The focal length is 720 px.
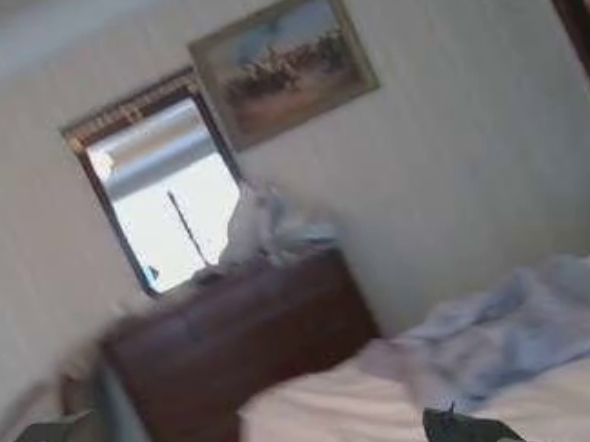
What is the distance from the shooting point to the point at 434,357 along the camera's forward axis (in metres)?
1.289

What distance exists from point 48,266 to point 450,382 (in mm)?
2868

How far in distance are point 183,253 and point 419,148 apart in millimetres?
1321

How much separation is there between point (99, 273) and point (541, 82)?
2.457 meters

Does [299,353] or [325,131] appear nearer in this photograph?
[299,353]

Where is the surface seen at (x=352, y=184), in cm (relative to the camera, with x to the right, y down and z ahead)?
(28.7, -18.2, 373.1)

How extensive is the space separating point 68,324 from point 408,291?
1.759 metres

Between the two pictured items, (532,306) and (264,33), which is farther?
(264,33)

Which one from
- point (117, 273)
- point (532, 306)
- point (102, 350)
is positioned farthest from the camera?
point (117, 273)

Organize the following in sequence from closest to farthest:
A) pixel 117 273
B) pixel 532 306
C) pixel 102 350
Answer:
1. pixel 532 306
2. pixel 102 350
3. pixel 117 273

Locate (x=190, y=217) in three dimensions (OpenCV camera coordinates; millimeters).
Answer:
(-533, -16, 3624)

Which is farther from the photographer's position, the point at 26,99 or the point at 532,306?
the point at 26,99

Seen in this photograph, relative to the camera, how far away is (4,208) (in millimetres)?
3564

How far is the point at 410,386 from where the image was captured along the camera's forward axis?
1.302m

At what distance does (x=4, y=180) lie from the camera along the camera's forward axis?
3567 mm

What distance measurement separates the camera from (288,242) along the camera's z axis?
318.8 cm

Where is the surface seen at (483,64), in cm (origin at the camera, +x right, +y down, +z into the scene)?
(94.8, -79.0, 379.6)

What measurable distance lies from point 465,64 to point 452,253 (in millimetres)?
965

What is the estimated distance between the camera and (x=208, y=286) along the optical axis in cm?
316.9

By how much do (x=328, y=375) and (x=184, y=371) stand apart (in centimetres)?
155.4

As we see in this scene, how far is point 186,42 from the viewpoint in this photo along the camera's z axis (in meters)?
3.670

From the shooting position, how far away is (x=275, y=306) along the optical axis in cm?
318.7

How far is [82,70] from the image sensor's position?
11.872 ft
